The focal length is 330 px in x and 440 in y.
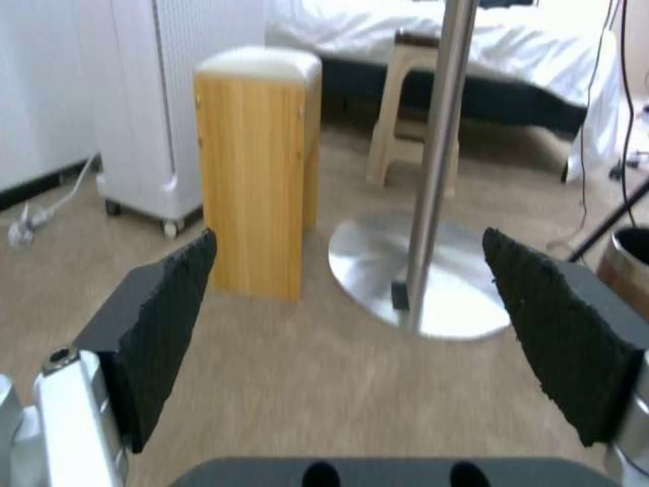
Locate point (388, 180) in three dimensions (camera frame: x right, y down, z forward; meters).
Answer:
(0.293, -0.223, 1.512)

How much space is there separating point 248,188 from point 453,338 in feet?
1.807

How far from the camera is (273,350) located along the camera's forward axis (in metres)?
0.728

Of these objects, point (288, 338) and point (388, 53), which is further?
point (388, 53)

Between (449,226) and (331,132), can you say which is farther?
(331,132)

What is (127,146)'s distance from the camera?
0.963 metres

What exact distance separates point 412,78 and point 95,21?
125.0cm

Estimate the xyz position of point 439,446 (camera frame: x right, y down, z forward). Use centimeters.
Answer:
(20.6, 27.3, 59.0)

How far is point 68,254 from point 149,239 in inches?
8.23

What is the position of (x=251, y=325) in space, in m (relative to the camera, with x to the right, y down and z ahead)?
(-0.175, 0.144, 0.779)

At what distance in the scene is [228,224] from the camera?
2.579ft

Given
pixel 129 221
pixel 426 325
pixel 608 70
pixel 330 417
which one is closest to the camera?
pixel 330 417

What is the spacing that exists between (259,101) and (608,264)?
0.708 m

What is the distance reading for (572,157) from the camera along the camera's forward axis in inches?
60.84

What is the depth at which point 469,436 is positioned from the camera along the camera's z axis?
1.994 ft

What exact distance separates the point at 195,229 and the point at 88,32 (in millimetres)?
484

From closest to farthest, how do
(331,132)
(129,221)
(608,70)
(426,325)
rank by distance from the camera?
1. (426,325)
2. (129,221)
3. (608,70)
4. (331,132)

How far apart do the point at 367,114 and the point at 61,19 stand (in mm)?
1671

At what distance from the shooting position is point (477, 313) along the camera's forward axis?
0.839 metres

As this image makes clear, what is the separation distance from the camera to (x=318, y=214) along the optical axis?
121.2cm

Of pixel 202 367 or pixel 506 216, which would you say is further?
pixel 506 216

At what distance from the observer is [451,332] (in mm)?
785

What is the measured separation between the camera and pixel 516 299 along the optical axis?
0.106m
